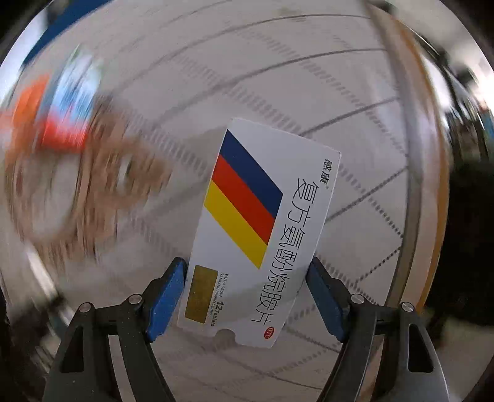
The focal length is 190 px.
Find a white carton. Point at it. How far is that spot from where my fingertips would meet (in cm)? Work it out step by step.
Where the fingertips would meet: pixel (247, 262), depth ≈ 12.9 cm
White carton: pixel (270, 190), depth ≈ 9.0 cm
Ahead = object depth - fingertip depth = 9.0 - 12.9 = -3.9 cm
Right of the fingertips ≈ 1.1 cm
Down from the fingertips ≈ -4.6 cm
Distance = √(ahead² + right² + down²) = √((-3.9)² + 1.1² + (-4.6)²) = 6.1 cm
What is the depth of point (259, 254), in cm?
9.2
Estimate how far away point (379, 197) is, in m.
0.109
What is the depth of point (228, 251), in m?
0.092
